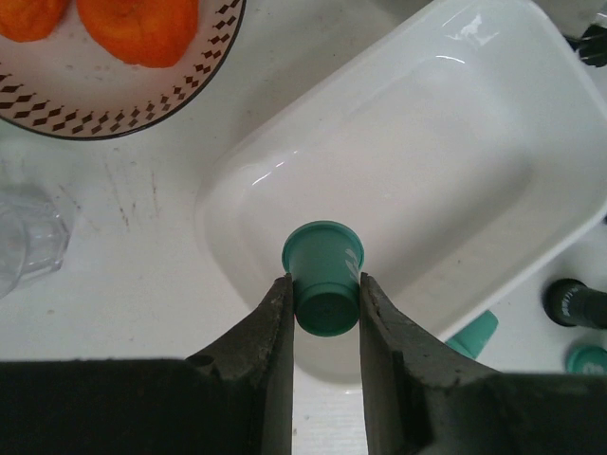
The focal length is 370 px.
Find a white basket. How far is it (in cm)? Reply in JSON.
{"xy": [427, 162], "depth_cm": 27.7}
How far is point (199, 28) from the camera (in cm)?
25.4
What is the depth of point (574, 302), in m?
0.258
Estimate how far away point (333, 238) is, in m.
0.158
